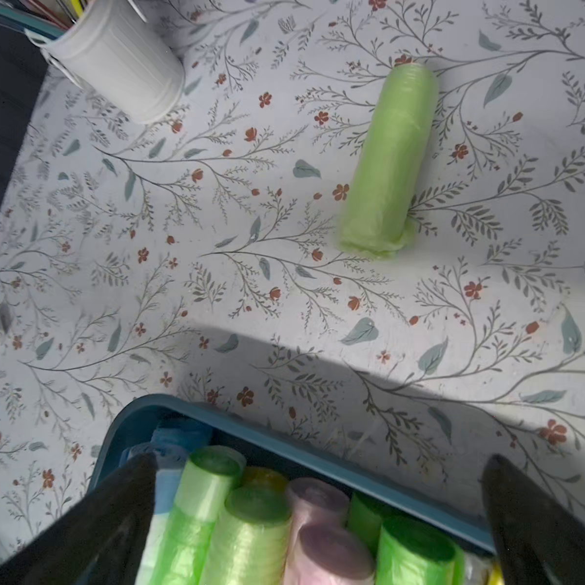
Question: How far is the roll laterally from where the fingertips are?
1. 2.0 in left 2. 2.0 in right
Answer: 2.

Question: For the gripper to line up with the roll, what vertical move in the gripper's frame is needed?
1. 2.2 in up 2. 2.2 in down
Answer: 1.

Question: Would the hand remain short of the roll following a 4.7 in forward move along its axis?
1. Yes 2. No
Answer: 1.

